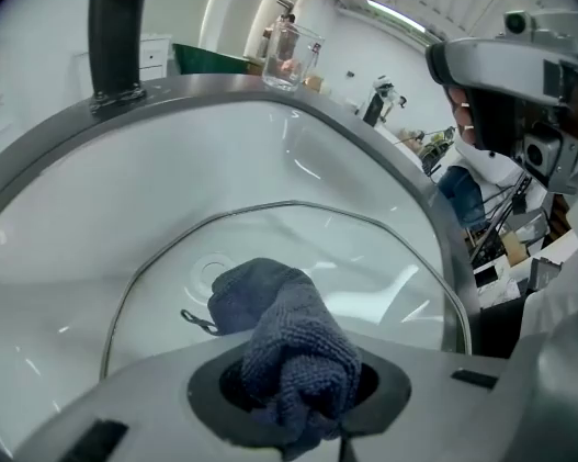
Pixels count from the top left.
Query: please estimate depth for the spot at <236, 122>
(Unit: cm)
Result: 18.7 cm
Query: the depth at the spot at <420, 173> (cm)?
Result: 28.7 cm
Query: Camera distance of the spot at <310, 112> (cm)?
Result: 22.4 cm
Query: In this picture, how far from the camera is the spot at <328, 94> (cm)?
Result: 389.8 cm
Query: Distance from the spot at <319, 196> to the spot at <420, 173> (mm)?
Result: 239 mm
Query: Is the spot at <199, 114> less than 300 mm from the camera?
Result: yes
